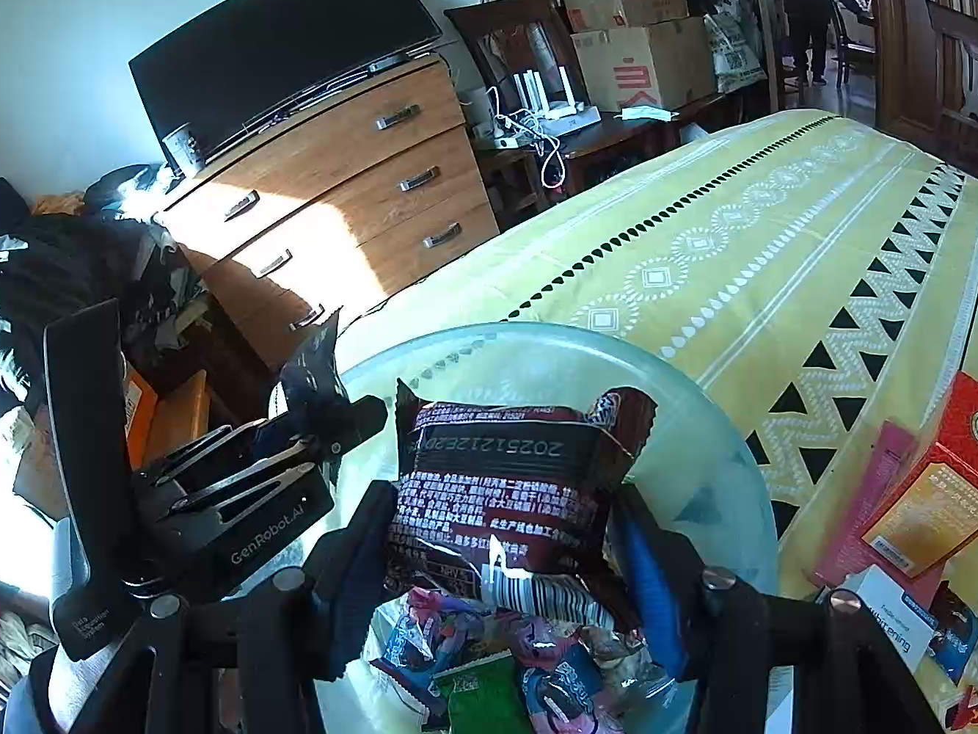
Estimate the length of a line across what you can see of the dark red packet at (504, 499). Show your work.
Physical size: about 5.2 cm
Endpoints: (399, 491), (609, 508)
Size in the image = sqrt((609 - 399)^2 + (508 - 491)^2) = 211 px
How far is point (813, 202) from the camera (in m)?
0.55
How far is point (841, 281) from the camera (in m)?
0.44
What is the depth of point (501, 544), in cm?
9.3
